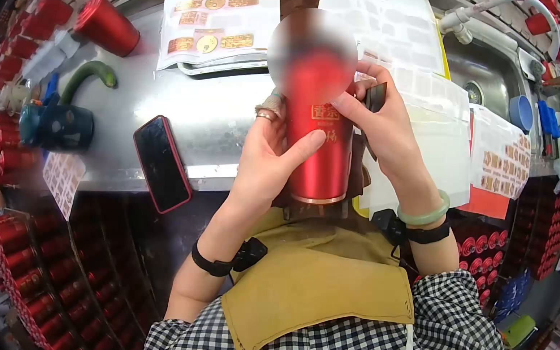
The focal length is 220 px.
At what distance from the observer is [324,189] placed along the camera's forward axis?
0.273 m

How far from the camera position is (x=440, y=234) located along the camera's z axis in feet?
0.744

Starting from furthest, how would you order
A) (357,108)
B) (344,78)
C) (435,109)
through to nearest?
(435,109)
(344,78)
(357,108)

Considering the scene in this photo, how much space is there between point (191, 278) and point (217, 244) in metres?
0.089

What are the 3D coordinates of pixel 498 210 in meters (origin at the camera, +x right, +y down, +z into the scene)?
(0.546, 0.091, 0.349)

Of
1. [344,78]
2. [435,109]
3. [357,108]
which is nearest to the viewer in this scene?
[357,108]

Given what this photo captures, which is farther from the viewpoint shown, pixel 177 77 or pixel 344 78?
pixel 177 77

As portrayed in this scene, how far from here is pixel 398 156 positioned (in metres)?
0.193

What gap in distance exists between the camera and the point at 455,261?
9.52 inches

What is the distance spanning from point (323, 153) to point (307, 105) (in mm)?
58

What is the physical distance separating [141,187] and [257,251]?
26.1 cm

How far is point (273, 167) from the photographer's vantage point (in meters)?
0.226

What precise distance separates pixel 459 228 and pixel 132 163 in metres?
1.211

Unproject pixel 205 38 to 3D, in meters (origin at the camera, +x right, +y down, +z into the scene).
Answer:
(-0.145, -0.256, 0.347)

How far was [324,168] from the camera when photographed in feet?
0.866

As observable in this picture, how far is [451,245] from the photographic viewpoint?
0.777ft

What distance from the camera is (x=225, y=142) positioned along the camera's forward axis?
14.40 inches

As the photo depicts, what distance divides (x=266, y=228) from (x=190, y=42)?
1.329 ft

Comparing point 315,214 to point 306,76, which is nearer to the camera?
point 306,76

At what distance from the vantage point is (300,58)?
243 mm

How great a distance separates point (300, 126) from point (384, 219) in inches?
6.65

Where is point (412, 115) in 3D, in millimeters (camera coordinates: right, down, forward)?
(239, -109, 343)

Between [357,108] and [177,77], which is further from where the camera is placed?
[177,77]
